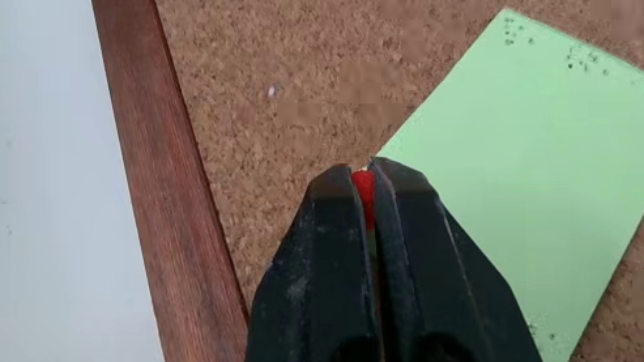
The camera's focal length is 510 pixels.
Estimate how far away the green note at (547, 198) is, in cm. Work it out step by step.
Real span: about 5.2 cm
Edges: (404, 125), (629, 241)
Span in pixels = sqrt((629 - 404)^2 + (241 - 125)^2) = 253 px
Distance = focal length * real span / span in pixels = 510 * 5.2 / 253 = 10.5 cm
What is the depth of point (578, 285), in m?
0.10
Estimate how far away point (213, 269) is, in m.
0.11
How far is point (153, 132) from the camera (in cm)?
12.9
